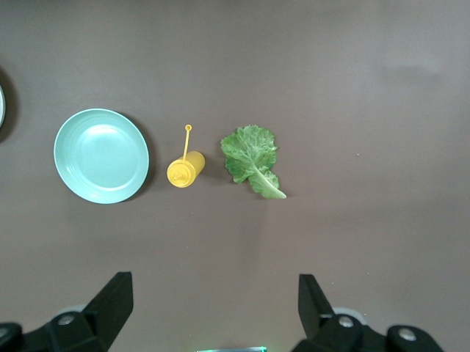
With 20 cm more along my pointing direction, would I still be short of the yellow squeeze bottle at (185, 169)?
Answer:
yes
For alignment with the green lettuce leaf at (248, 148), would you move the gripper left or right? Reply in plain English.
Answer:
To bring the tool in line with the green lettuce leaf at (248, 148), nudge it right.
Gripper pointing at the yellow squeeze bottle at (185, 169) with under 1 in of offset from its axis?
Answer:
no
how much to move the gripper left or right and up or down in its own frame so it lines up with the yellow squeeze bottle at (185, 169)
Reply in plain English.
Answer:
In the gripper frame, pointing the fingers straight at the yellow squeeze bottle at (185, 169) calls for a shift of 2.7 in to the left and 1.5 in up.
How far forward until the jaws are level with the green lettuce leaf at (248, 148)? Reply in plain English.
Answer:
The remaining forward travel before the fingers are even with the green lettuce leaf at (248, 148) is 17.2 in.
